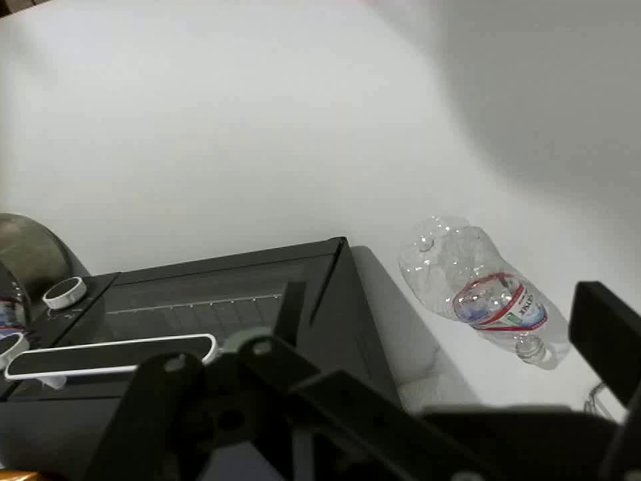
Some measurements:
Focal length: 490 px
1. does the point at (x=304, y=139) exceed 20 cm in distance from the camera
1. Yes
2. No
1.
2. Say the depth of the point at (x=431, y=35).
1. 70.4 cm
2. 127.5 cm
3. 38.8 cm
3.
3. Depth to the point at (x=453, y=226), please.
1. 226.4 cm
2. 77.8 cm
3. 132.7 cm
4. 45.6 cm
4.
